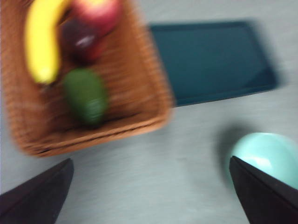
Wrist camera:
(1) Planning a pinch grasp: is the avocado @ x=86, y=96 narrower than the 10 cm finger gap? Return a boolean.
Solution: True
